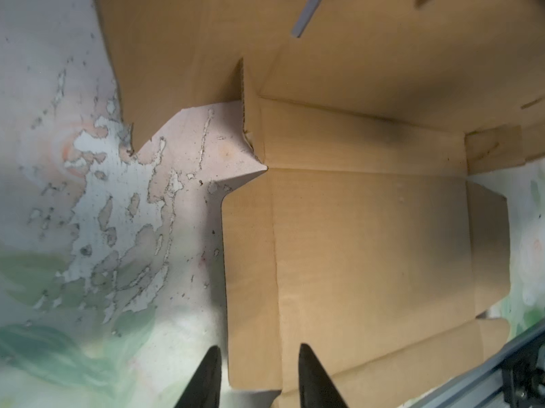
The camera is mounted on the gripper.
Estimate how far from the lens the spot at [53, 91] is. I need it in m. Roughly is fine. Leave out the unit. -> 0.13
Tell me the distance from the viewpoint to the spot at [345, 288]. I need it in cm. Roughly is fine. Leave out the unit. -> 20
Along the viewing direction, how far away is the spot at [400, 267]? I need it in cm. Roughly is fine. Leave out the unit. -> 24
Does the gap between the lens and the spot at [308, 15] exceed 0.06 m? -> yes
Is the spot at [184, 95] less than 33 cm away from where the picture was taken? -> yes
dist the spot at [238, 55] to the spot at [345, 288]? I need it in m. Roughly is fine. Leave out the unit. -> 0.18
